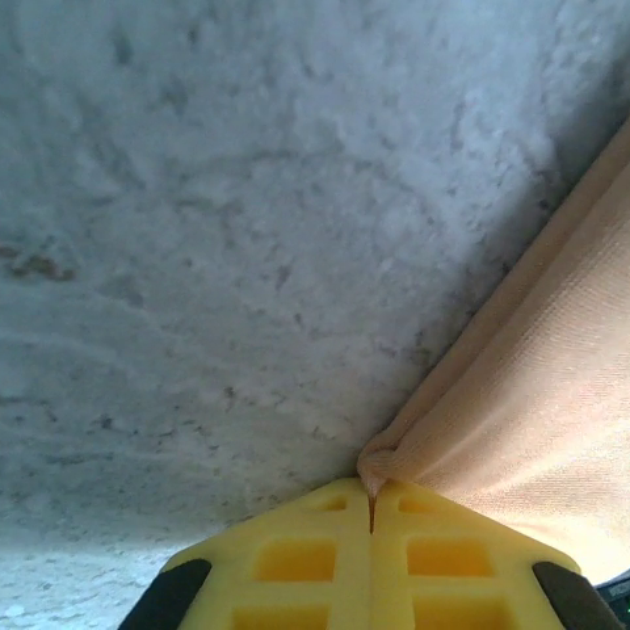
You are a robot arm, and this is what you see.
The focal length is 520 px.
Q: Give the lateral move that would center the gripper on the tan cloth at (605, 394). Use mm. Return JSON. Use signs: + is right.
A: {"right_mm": 41}
